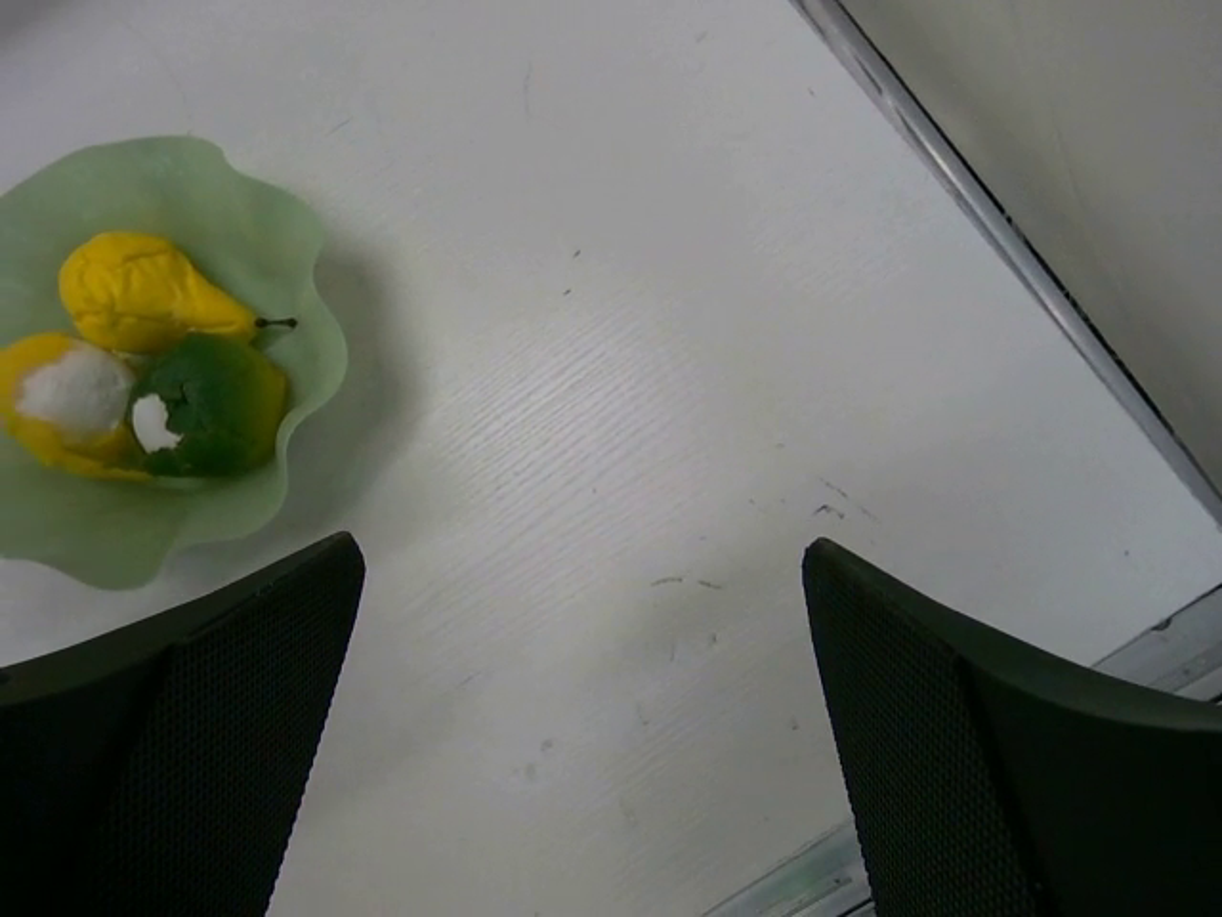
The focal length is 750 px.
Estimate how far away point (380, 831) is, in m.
0.377
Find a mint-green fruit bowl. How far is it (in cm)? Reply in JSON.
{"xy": [107, 533], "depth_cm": 36.7}
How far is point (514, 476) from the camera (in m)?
0.389
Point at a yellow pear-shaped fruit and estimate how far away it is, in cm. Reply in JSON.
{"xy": [134, 295], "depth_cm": 36.7}
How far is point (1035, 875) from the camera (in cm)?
6.6
